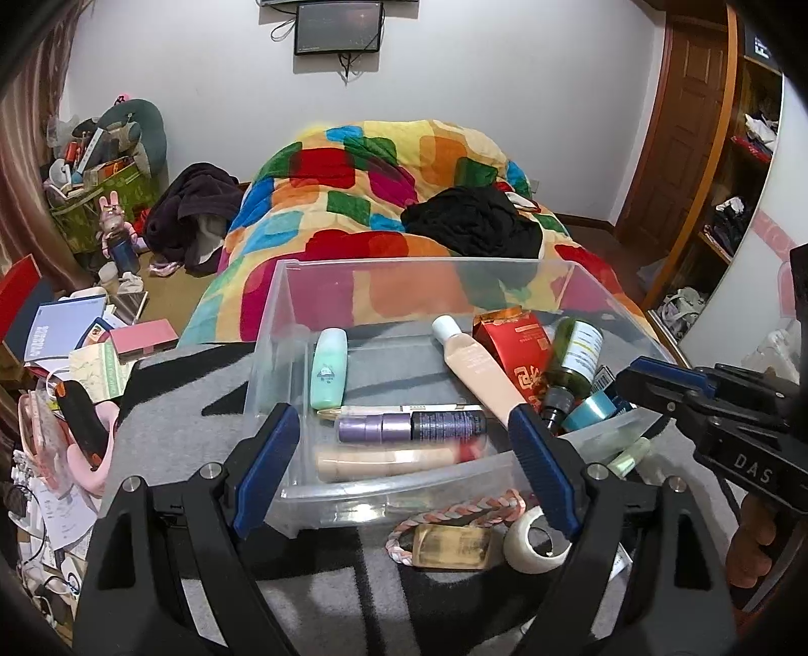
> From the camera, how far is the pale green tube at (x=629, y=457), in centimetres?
It's 16 centimetres away.
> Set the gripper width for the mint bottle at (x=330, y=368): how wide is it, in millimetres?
Best guess: 25 millimetres.
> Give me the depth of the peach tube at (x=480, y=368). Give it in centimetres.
I'd say 21 centimetres.
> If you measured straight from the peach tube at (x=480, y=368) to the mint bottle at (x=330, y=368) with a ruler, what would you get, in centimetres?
Looks like 10 centimetres.
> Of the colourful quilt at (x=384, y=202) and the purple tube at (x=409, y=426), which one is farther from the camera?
That's the colourful quilt.
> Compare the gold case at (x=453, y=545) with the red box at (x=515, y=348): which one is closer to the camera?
Going with the gold case.
